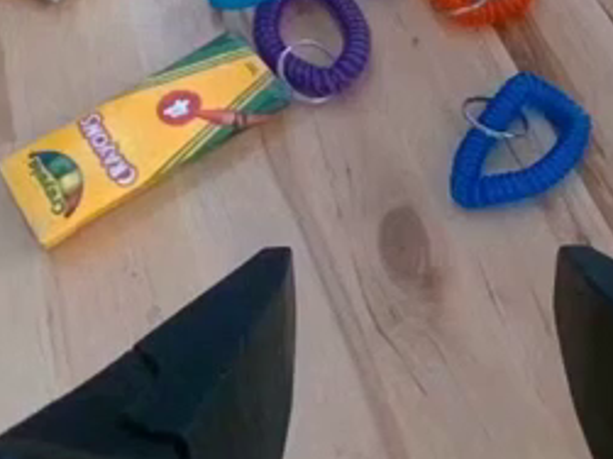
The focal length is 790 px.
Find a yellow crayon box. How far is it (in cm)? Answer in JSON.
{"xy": [216, 91], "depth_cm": 28.0}
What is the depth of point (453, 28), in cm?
30.8
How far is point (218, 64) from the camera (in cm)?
28.6
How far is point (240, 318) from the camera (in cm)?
8.1
